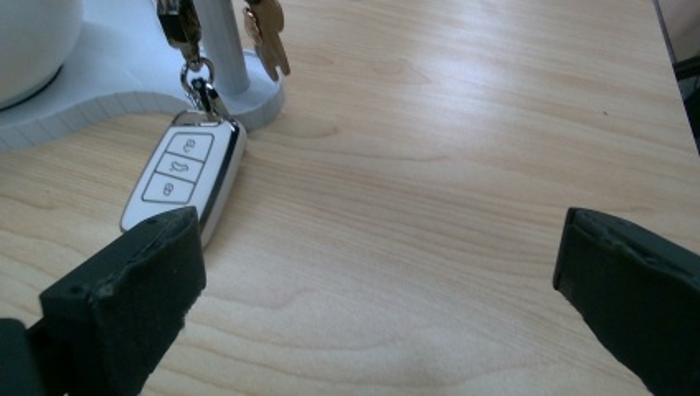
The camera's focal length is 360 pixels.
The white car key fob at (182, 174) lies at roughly 0.160 m from the camera.
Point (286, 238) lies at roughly 0.175 m from the camera.
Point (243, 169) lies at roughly 0.195 m from the camera.
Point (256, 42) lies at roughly 0.192 m from the camera.
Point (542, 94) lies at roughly 0.239 m from the camera.
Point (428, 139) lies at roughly 0.213 m from the camera.
